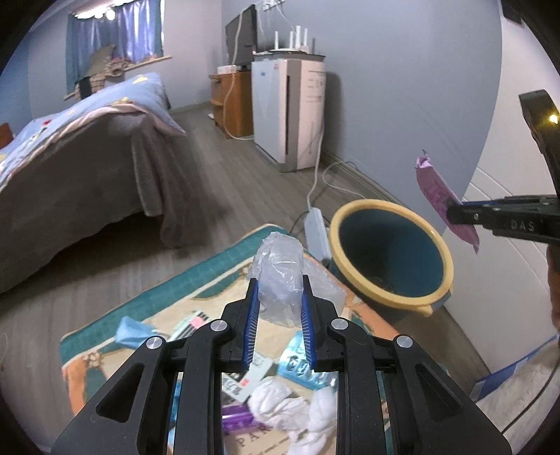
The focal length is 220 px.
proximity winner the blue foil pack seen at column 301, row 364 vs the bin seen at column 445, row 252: the blue foil pack
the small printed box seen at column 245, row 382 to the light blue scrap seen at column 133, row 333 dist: 6.3 in
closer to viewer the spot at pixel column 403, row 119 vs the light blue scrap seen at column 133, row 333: the light blue scrap seen at column 133, row 333
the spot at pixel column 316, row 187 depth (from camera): 37.1 in
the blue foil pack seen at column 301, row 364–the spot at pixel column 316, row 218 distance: 19.9 in
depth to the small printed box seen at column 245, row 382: 8.0 in
